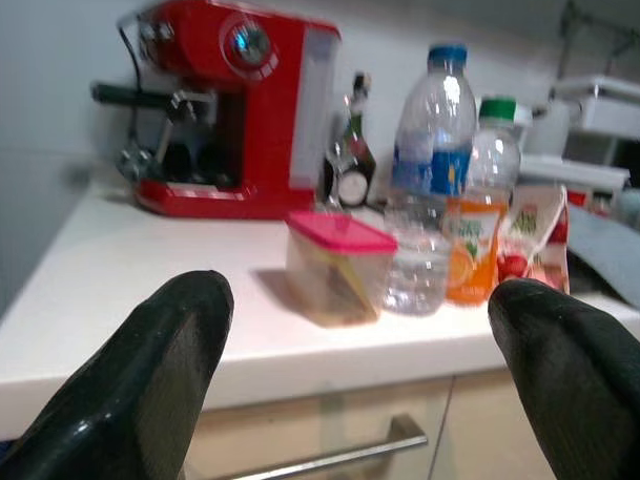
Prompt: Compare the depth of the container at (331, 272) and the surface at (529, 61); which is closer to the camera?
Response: The container at (331, 272).

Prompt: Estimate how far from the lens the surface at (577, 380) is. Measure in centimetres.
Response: 6.9 cm.

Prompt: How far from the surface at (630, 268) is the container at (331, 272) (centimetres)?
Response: 37.8 cm.

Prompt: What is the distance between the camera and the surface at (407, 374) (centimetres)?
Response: 33.7 cm.

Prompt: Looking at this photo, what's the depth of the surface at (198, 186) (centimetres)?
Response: 58.2 cm.

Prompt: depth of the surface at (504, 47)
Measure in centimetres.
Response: 96.9 cm.

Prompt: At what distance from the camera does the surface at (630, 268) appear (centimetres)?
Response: 47.2 cm.

